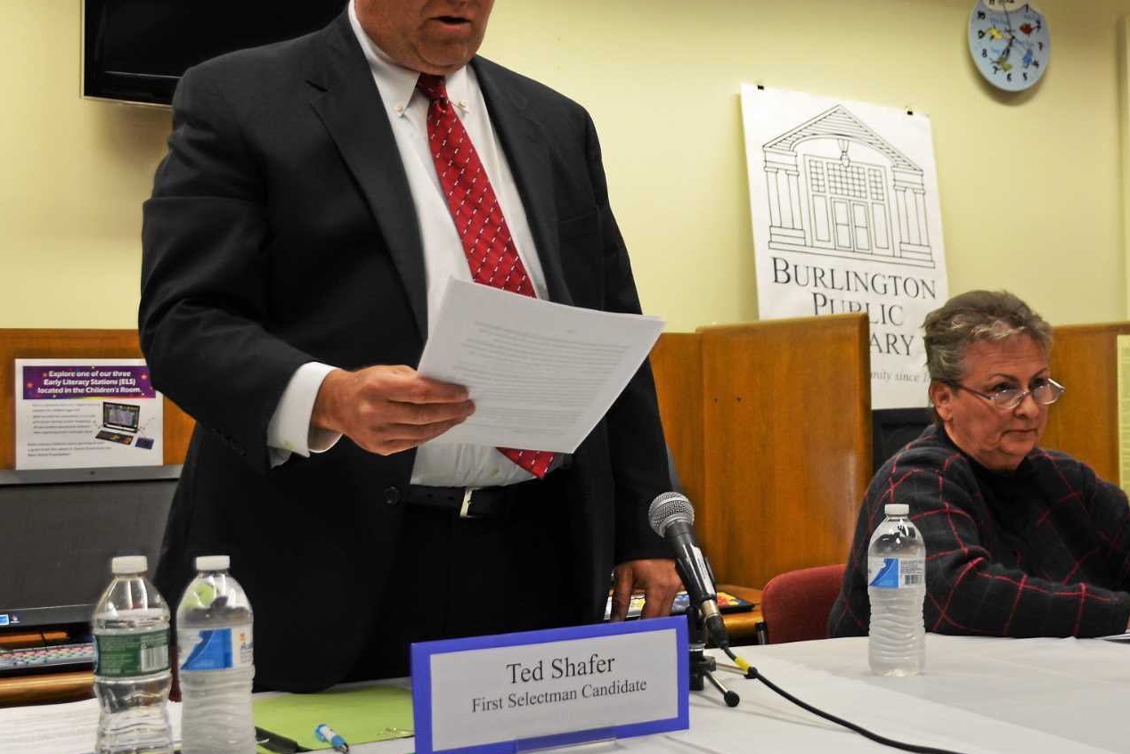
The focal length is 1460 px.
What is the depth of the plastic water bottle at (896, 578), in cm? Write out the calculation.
Edges: (896, 503), (896, 676)
Physical size ≈ 20.3 cm
Size in the image = 676 − 503 = 173 px
Distance = focal length × physical size / size in the image = 1460 × 20.3 / 173 = 171.3 cm
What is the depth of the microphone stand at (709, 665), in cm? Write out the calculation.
Edges: (688, 606), (735, 707)
Physical size ≈ 12.0 cm
Size in the image = √((735 − 688)² + (707 − 606)²) = 111 px
Distance = focal length × physical size / size in the image = 1460 × 12.0 / 111 = 157.8 cm
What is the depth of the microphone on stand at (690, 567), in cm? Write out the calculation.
Edges: (664, 492), (710, 647)
Physical size ≈ 16.8 cm
Size in the image = √((710 − 664)² + (647 − 492)²) = 162 px
Distance = focal length × physical size / size in the image = 1460 × 16.8 / 162 = 151.4 cm
